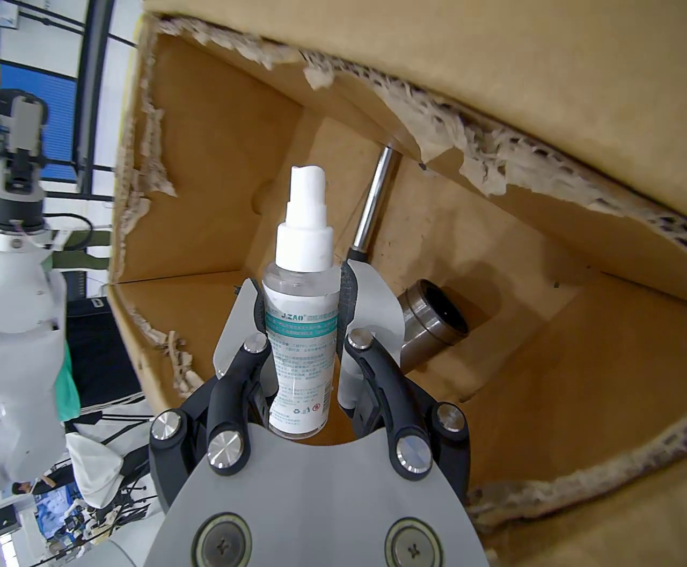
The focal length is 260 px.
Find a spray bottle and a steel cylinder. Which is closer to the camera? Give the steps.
Spray bottle: at (304, 252), depth ≈ 10.8 cm
Steel cylinder: at (432, 319), depth ≈ 16.9 cm
Comparison: 10.8 < 16.9
Answer: spray bottle
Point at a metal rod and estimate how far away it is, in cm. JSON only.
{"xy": [373, 200], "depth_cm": 22.8}
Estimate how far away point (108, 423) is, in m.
1.14
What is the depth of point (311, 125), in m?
0.27
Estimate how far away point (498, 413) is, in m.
0.15
